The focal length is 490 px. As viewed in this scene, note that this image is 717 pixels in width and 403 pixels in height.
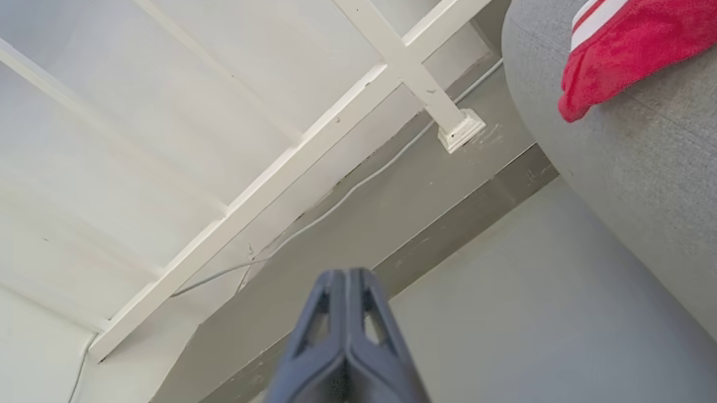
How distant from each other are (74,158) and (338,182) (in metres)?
0.566

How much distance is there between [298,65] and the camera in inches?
39.24

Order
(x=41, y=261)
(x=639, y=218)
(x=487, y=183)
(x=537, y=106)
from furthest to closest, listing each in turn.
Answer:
(x=41, y=261) → (x=487, y=183) → (x=537, y=106) → (x=639, y=218)

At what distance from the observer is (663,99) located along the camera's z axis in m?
0.270

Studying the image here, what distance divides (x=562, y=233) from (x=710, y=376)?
25.7 centimetres

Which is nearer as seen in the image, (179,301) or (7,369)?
(7,369)

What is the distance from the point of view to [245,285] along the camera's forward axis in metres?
1.090

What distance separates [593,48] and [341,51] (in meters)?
0.770

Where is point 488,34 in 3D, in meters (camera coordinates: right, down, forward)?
(0.240, -0.310, 0.941)

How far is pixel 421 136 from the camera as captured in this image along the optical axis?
0.946 metres

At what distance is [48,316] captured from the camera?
0.939 metres

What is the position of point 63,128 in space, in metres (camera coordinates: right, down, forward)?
(-0.602, -0.150, 0.961)

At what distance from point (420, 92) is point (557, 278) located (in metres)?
0.355

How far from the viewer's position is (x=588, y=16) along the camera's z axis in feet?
0.914

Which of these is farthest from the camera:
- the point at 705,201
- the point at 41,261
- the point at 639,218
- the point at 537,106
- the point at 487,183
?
the point at 41,261

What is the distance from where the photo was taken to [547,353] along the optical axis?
574mm

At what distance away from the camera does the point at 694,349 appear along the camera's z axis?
0.473 meters

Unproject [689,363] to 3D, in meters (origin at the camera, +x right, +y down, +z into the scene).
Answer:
(0.320, 0.157, 0.467)

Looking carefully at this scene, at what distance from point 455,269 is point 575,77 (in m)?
0.505

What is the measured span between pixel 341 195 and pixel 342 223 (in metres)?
0.090

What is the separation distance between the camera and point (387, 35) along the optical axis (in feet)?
2.433

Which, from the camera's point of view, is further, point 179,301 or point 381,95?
point 179,301

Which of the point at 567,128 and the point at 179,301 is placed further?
the point at 179,301
